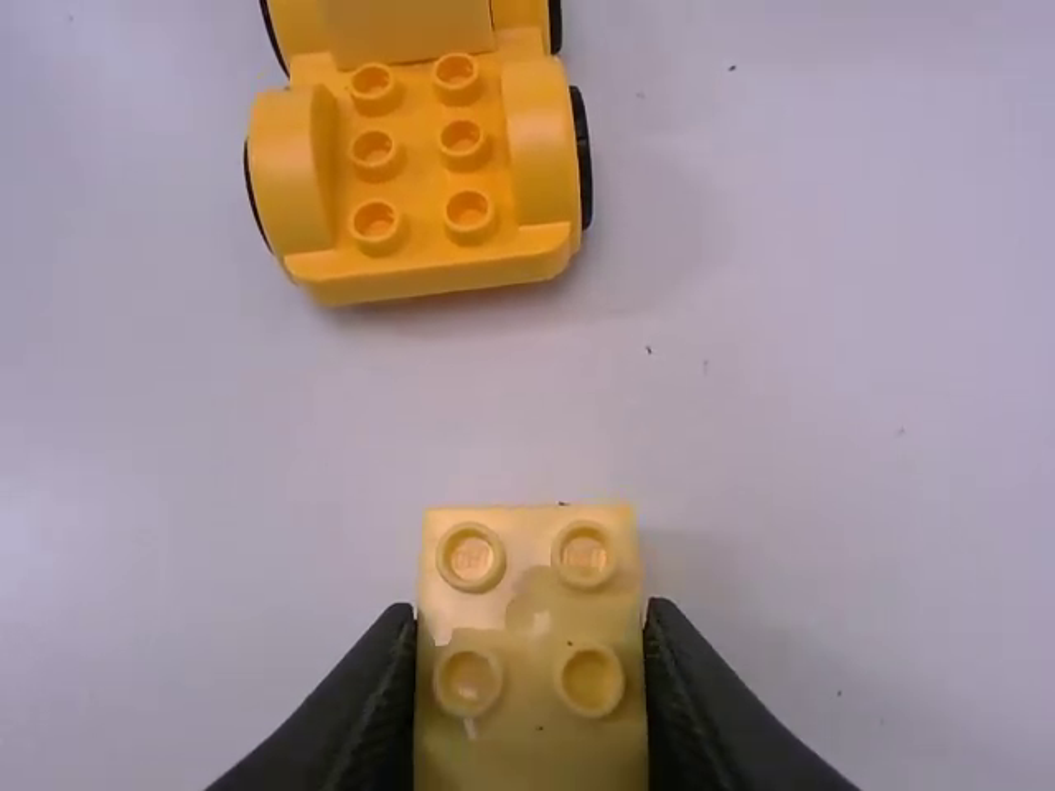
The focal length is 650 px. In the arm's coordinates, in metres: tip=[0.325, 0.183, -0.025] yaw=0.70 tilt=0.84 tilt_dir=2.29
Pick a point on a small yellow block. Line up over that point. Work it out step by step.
Small yellow block: pixel (528, 577)
Going straight down, the gripper lands at: (534, 640)
Offset right in the picture ≈ -0.001 m
Offset up in the picture ≈ 0.008 m
Picture right, in the arm's axes = (cos(yaw), sin(yaw)) = (cos(0.70), sin(0.70)) = (0.765, 0.644)
Picture up, in the arm's axes = (-sin(yaw), cos(yaw)) = (-0.644, 0.765)
Move = offset right · picture right + offset up · picture up = -0.001 · (0.765, 0.644) + 0.008 · (-0.644, 0.765) = (-0.006, 0.005) m
New position = tip + move = (0.325, 0.183) + (-0.006, 0.005) = (0.319, 0.188) m
Distance to move = √((-0.006)² + 0.005²) = 0.008 m
Already lined up (within 0.02 m)? 0.008 < 0.02, so yes
